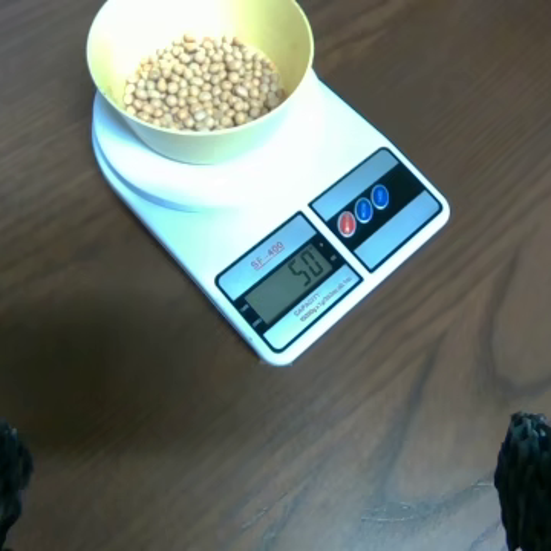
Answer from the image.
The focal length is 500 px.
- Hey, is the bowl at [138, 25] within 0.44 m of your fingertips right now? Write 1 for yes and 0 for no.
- 1
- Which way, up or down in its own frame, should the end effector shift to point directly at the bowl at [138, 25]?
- To aim directly at the bowl at [138, 25], the end effector must shift, in its own frame, up.
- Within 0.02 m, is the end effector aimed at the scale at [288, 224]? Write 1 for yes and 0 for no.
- 0
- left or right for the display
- For alignment with the display, the direction of travel is right.
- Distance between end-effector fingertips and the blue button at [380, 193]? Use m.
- The blue button at [380, 193] lies roughly 0.234 m from the fingertips.
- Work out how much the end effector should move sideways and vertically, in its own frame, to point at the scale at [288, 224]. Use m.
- The sideways and vertical offset from the gripper's axis to the scale at [288, 224] is 0.012 m to the right and 0.028 m down.
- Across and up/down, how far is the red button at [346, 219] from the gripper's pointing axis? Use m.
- The sideways and vertical offset from the gripper's axis to the red button at [346, 219] is 0.047 m to the right and 0.027 m down.
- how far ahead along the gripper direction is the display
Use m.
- The display lies ahead of the gripper tips, along the gripper axis, by 0.183 m.
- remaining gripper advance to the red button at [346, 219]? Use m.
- Measured along the approach axis, the fingertips are short of the red button at [346, 219] by 0.209 m.
